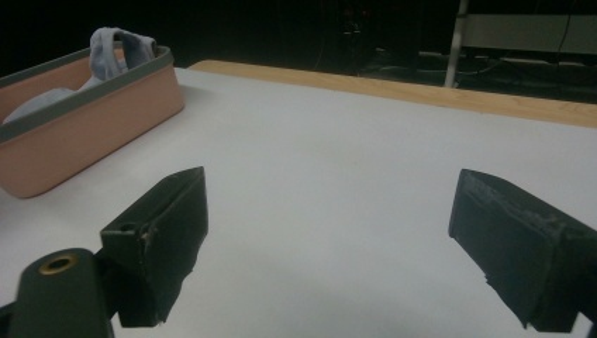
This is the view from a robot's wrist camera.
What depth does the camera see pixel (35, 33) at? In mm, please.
818mm.
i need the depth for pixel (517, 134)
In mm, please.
328mm.
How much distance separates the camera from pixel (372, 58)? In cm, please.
208.3cm.
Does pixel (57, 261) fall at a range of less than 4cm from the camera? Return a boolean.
False
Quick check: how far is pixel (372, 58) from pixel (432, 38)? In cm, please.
39.5cm.
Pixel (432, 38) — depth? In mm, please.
1839mm.
